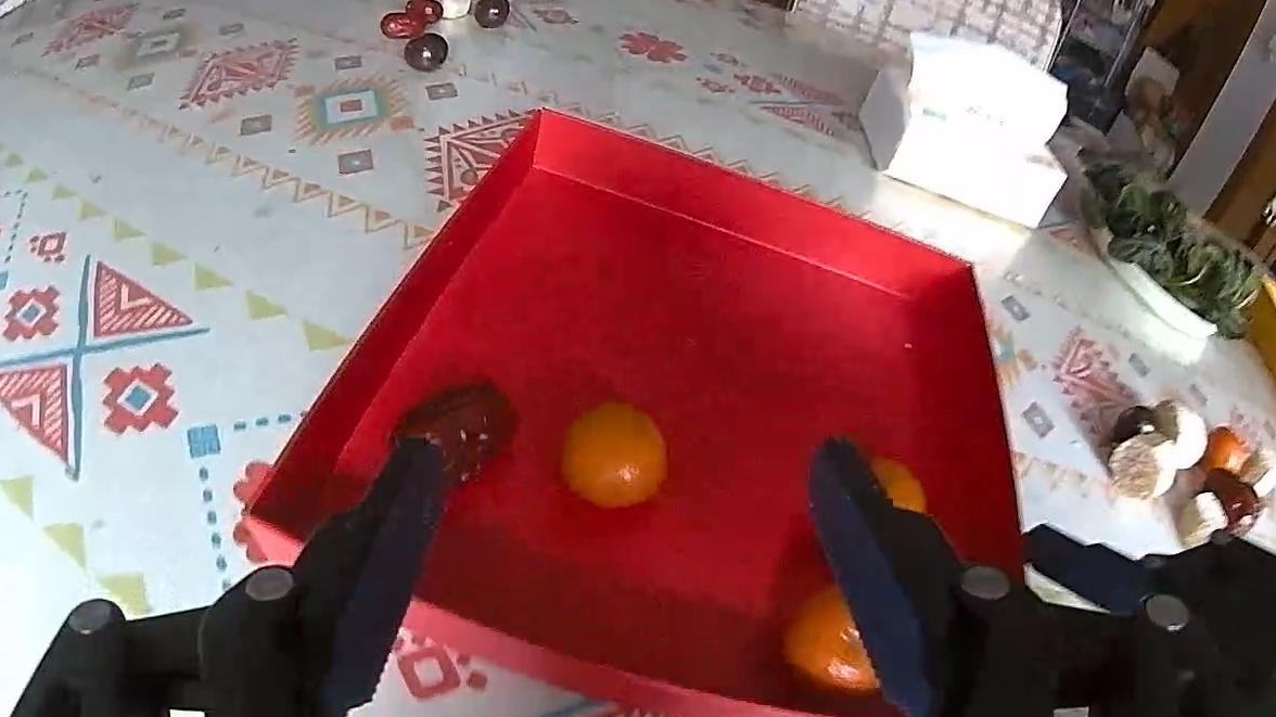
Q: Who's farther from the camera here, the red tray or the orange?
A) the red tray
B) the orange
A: A
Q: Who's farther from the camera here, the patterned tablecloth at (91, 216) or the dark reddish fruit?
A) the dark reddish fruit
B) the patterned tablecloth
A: B
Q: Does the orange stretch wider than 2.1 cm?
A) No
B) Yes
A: B
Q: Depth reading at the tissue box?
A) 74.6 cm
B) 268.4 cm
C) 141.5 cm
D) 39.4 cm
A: D
